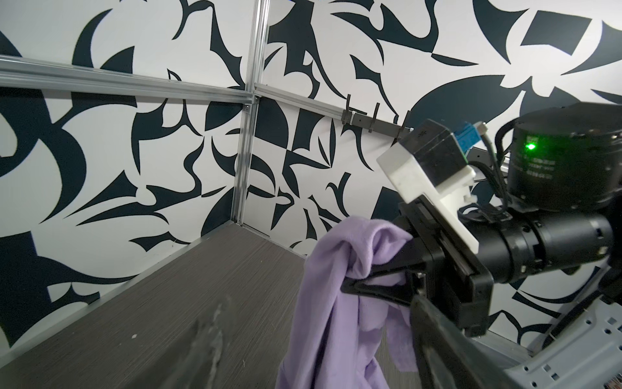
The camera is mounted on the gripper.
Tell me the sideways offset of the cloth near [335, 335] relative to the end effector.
right: 0.7 in
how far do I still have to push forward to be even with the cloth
2.1 in
